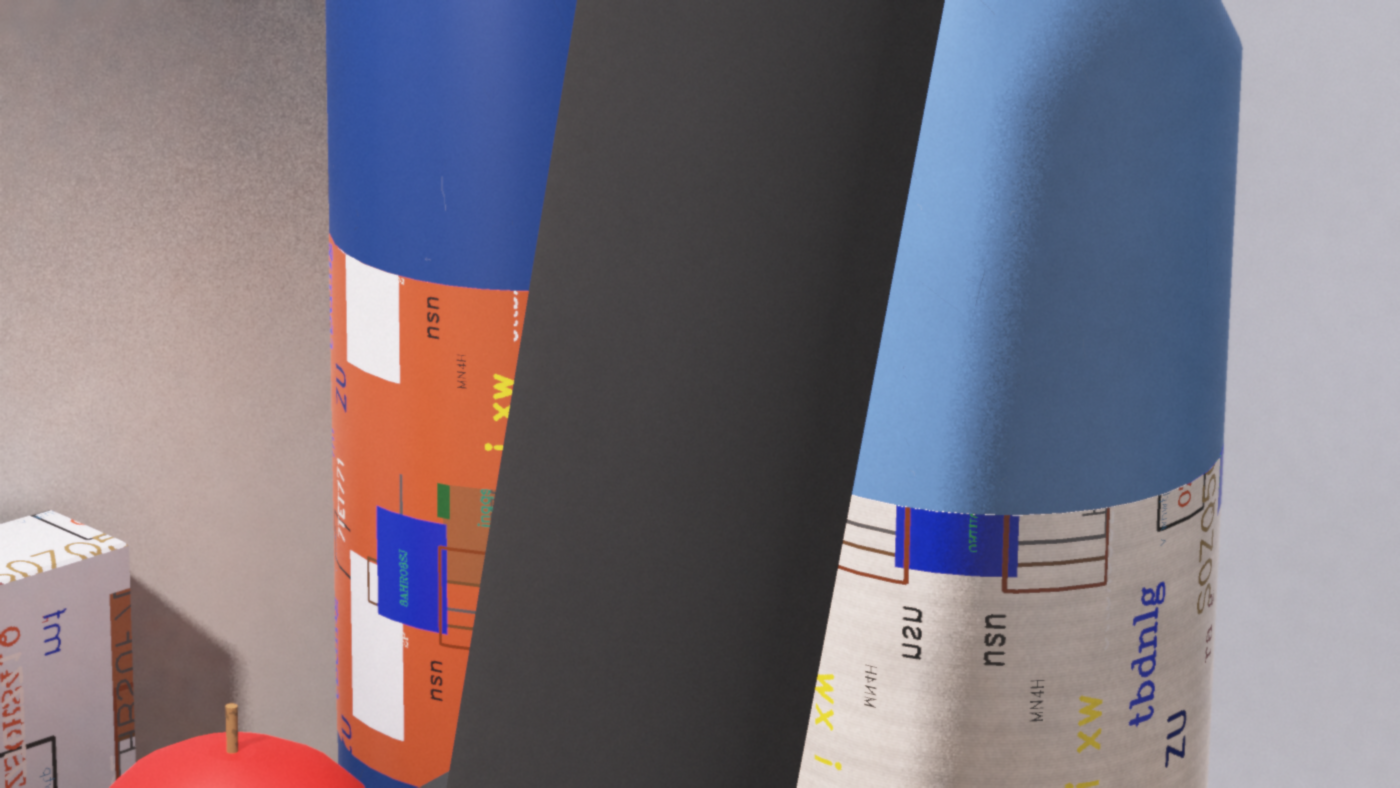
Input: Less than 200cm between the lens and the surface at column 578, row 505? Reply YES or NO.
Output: YES
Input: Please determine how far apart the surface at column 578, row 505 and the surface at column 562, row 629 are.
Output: 2.0cm
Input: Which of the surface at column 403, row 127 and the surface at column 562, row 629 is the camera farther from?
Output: the surface at column 403, row 127
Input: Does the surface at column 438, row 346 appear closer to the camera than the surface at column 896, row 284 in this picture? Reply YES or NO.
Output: NO
